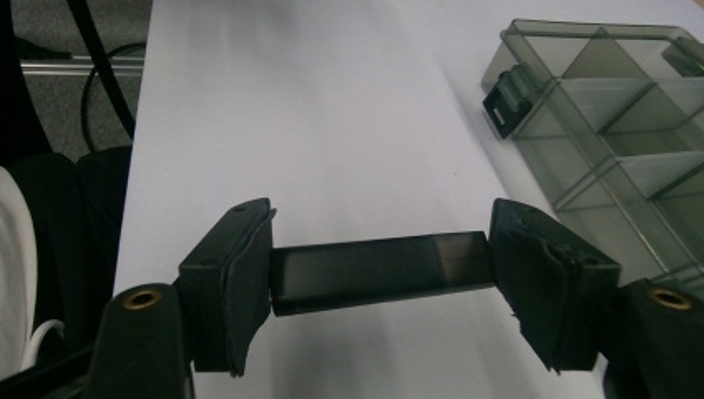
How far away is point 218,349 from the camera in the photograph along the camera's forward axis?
65 mm

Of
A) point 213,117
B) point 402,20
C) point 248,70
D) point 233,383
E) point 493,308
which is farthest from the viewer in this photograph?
point 402,20

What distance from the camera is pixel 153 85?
18.2 centimetres

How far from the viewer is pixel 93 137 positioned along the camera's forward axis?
95.6cm

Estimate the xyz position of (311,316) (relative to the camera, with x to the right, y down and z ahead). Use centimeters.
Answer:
(-1.5, 4.4, 13.5)

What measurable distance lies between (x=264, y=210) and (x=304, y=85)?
0.431 feet

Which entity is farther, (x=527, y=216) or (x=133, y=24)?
(x=133, y=24)

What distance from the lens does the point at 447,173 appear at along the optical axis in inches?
7.26

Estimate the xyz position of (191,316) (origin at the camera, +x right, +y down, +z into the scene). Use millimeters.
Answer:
(-29, 21, 64)

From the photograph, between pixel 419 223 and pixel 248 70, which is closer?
pixel 419 223

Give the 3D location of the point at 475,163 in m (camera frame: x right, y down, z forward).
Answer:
(0.066, -0.019, 0.192)

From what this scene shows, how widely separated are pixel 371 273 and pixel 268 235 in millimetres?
26

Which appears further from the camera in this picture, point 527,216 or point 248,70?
point 248,70

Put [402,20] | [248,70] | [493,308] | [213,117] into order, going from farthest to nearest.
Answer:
[402,20], [248,70], [213,117], [493,308]

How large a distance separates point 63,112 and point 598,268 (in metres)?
1.266

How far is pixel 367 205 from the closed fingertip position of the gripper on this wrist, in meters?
0.053

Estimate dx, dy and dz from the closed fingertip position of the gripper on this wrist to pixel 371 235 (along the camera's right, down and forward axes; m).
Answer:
(0.000, 0.009, 0.045)

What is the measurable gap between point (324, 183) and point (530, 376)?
11.4 cm

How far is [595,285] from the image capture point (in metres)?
0.064

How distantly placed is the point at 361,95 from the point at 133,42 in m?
1.246

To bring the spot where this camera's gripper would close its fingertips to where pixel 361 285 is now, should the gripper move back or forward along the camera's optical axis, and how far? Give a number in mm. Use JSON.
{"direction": "back", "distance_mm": 31}

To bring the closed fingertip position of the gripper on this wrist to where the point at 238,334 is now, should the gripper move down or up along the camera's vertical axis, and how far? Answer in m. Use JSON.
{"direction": "down", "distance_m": 0.019}

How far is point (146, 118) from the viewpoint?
170mm

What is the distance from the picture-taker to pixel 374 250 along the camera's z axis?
8.6 cm

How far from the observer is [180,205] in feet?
0.491

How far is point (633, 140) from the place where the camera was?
7.86 inches
